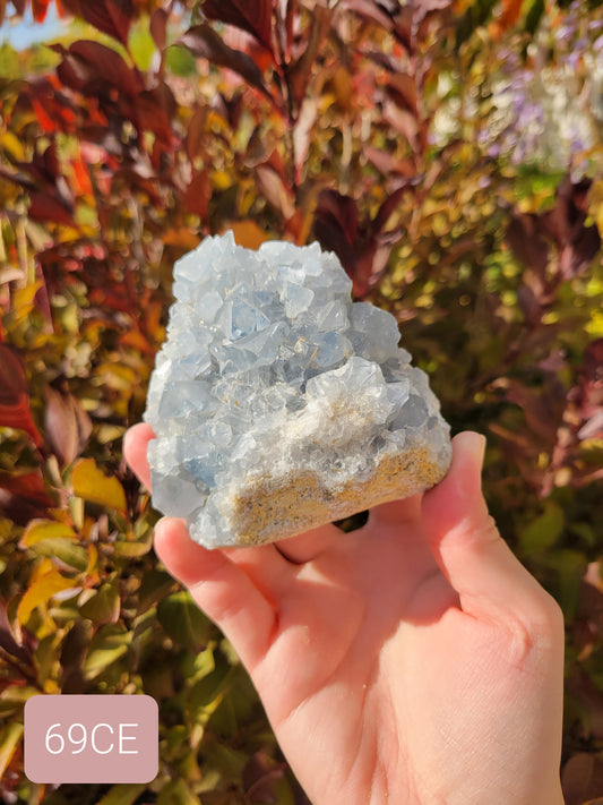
1. What's the distance from my viewpoint to the green leaf at (63, 551)?
15.6 inches
2. Find the distance between the red leaf at (96, 70) and the camera.
17.1 inches
3. Can you tell how far point (401, 687) is from the camera?
15.9 inches
4. How far is point (192, 490) from me, looking through this camera?
14.3 inches
5. How far are the red leaf at (96, 70) and the green leaf at (63, 551) from each other?
10.0 inches
6. Estimate the camera's range to point (276, 375).
14.3 inches
